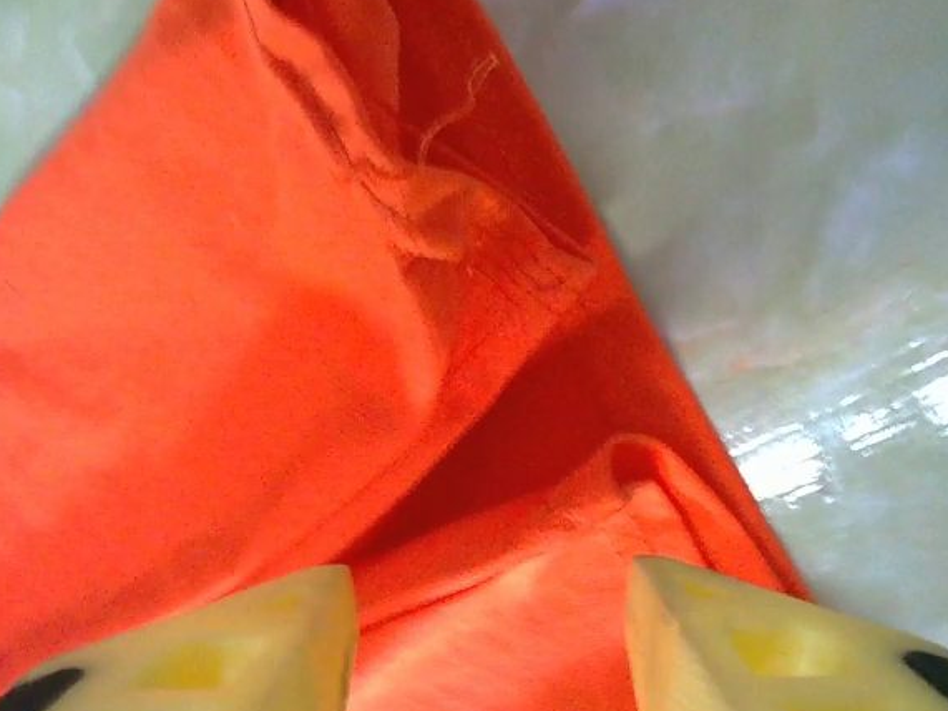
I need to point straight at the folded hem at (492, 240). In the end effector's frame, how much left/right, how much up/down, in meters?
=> Right 0.001 meters; up 0.037 meters.
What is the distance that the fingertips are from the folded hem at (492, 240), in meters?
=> 0.063 meters.
